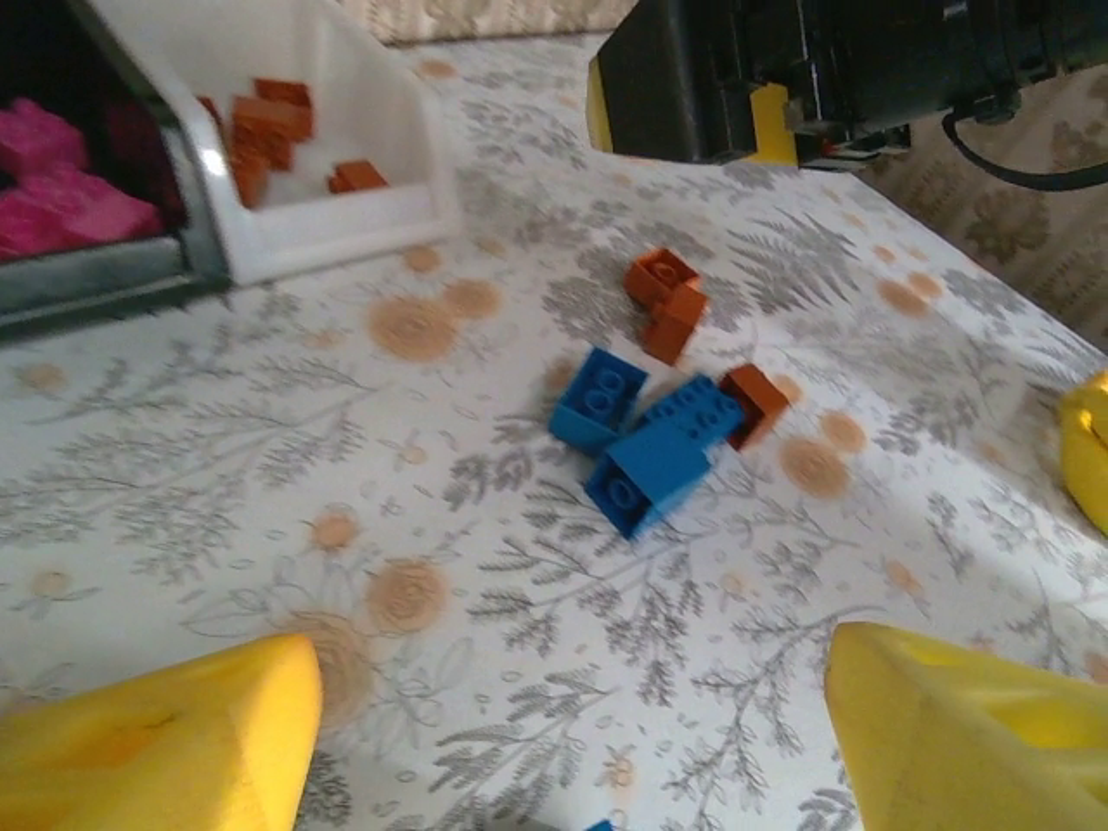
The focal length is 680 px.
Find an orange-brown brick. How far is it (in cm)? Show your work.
Position in the image: (679, 315)
Opposite edges: (652, 356), (692, 287)
Span in pixels = √((692 - 652)² + (356 - 287)²) = 80 px
Real span ≈ 4.3 cm
Depth = focal length · real span / span in pixels = 680 · 4.3 / 80 = 36.5 cm
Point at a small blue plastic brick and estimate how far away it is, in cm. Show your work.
Position in the image: (594, 411)
Opposite edges: (569, 386), (629, 421)
Span in pixels = √((629 - 569)² + (421 - 386)²) = 69 px
Real span ≈ 3.2 cm
Depth = focal length · real span / span in pixels = 680 · 3.2 / 69 = 31.5 cm
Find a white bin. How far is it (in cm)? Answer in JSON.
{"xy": [198, 47], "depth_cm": 36.7}
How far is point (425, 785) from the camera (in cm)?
21.3
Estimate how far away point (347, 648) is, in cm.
23.3
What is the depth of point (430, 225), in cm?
34.6
